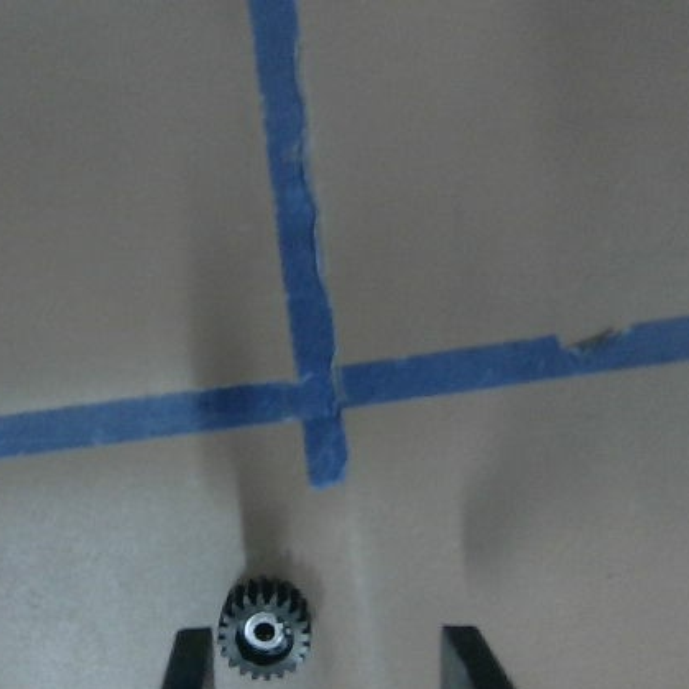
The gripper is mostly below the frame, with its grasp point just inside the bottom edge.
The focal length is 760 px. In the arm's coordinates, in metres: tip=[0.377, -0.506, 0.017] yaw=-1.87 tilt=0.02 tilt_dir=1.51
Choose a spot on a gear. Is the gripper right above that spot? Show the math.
Gear: pixel (263, 620)
Spot straight below the gripper: (320, 619)
Error right in the image ~ -0.013 m
Error up in the image ~ 0.002 m
Image right, in the arm's axes = (cos(yaw), sin(yaw)) = (cos(-1.87), sin(-1.87)) = (-0.295, -0.956)
Image up, in the arm's axes = (-sin(yaw), cos(yaw)) = (0.956, -0.295)
Move = error right * image right + error up * image up = -0.013 * (-0.295, -0.956) + 0.002 * (0.956, -0.295) = (0.006, 0.012) m
New position = tip + move = (0.377, -0.506) + (0.006, 0.012) = (0.383, -0.494) m
Distance to move = sqrt(0.006**2 + 0.012**2) = 0.013 m
Lined up (within 0.02 m)? 0.013 < 0.02, so yes
